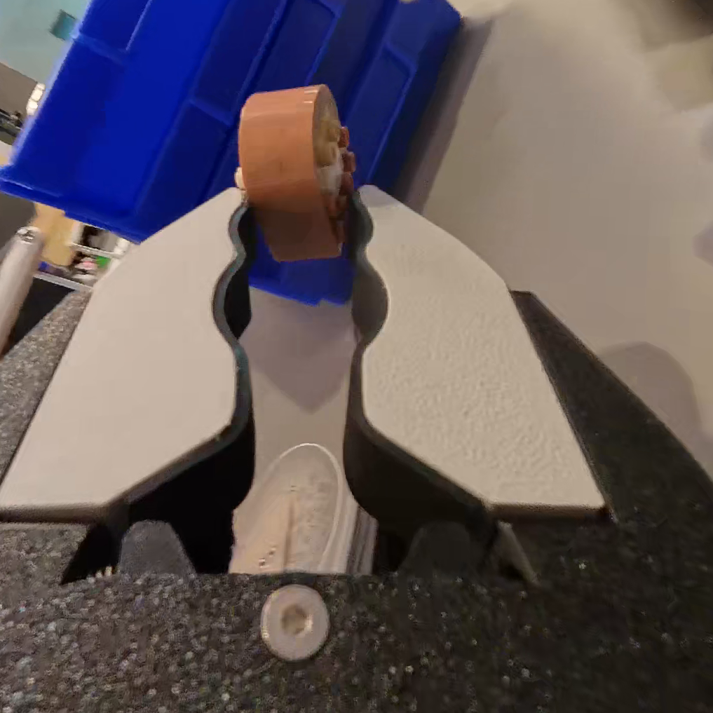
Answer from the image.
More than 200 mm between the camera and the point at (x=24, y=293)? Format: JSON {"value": true}
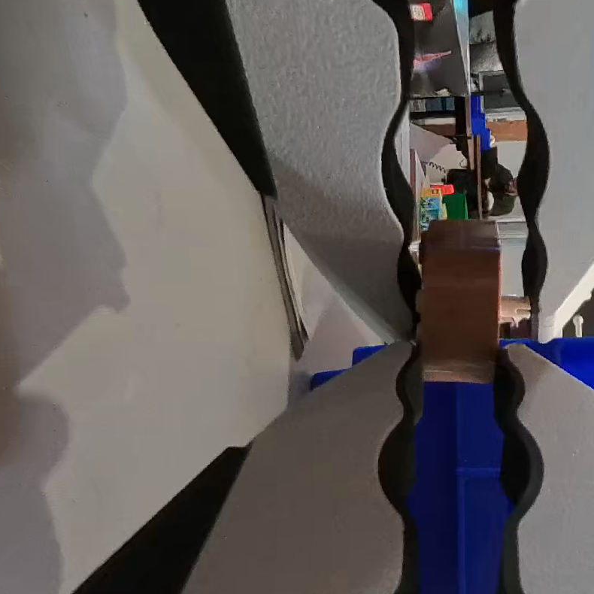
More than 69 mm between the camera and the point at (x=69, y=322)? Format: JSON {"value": true}
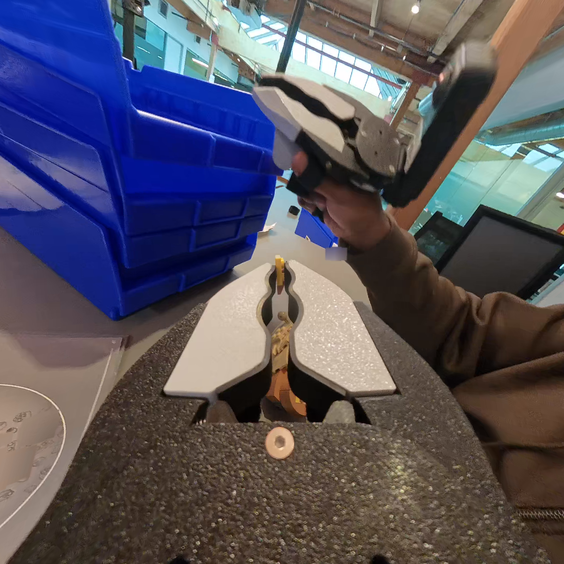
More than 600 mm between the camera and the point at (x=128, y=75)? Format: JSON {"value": false}
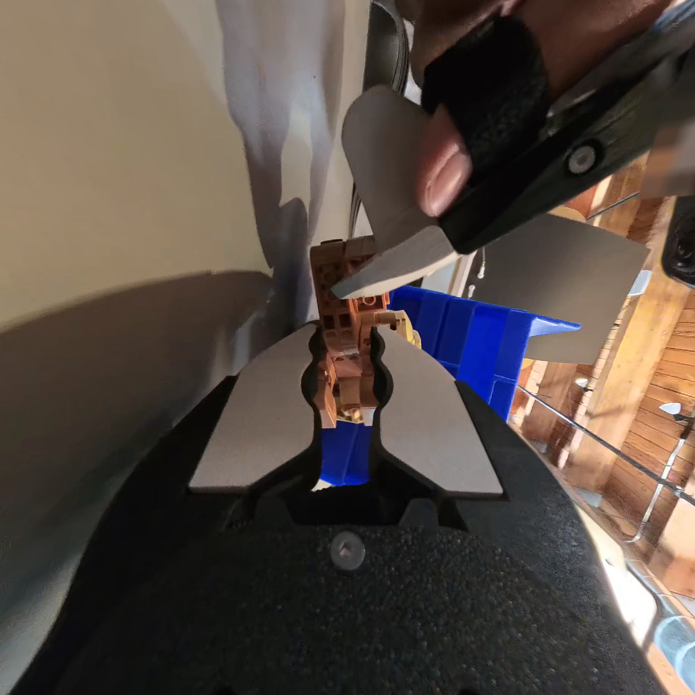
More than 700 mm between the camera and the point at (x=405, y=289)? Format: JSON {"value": false}
